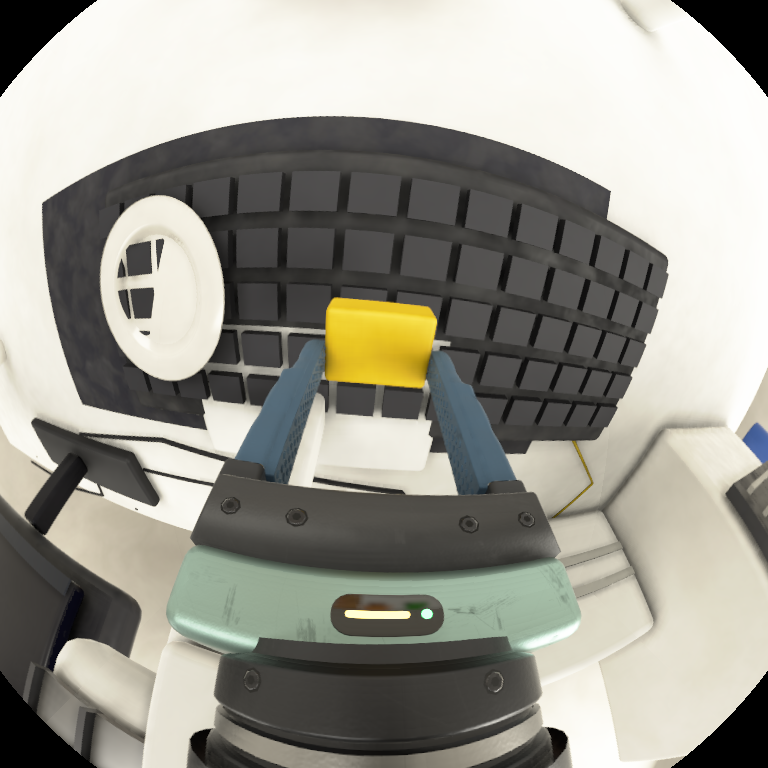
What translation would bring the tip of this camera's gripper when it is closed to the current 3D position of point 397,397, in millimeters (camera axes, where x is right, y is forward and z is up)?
(18, 129, -29)

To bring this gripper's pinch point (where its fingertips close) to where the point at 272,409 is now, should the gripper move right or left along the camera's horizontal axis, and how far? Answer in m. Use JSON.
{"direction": "left", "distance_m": 0.037}

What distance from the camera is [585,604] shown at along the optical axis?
31.7 cm

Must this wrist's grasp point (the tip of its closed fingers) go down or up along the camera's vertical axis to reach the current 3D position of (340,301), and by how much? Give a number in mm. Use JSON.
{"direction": "up", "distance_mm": 31}

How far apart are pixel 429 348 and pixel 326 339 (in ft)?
0.19

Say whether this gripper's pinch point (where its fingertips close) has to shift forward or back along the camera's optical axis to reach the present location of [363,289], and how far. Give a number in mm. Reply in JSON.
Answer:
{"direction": "forward", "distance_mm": 72}

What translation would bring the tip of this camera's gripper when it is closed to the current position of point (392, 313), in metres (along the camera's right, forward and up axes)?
(0.008, -0.019, 0.022)

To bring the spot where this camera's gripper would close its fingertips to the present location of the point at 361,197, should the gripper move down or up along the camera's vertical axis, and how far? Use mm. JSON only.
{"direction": "up", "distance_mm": 134}

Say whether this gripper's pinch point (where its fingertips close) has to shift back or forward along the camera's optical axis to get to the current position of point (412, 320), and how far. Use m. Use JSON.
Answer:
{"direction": "back", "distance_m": 0.018}

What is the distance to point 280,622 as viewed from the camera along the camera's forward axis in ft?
0.11

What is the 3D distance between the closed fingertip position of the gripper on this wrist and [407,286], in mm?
111

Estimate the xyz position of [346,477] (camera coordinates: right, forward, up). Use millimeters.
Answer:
(-55, 410, -138)

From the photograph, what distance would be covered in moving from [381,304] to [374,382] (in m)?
0.04

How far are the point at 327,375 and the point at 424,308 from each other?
0.07 meters

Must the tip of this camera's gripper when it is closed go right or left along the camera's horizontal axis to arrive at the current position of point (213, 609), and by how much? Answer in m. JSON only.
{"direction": "left", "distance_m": 0.025}

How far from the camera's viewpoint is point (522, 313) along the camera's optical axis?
0.25 m

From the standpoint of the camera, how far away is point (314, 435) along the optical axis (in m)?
0.25

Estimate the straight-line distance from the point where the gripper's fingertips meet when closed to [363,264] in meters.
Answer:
0.10

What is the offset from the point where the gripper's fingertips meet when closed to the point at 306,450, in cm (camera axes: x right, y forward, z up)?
(-5.9, 5.6, -6.9)

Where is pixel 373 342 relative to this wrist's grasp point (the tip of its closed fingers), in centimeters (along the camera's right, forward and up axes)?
(-0.2, -1.2, 0.7)
